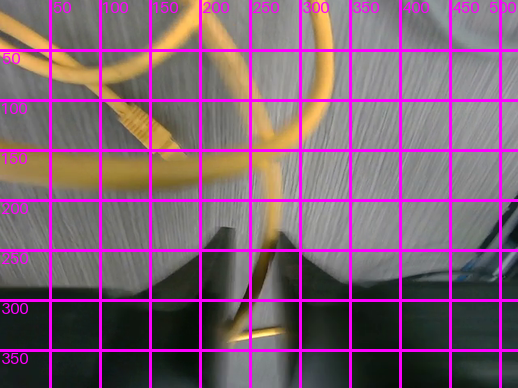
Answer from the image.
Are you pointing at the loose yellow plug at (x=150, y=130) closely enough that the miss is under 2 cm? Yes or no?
No.
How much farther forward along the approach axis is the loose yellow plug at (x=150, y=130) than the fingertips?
4.3 cm.
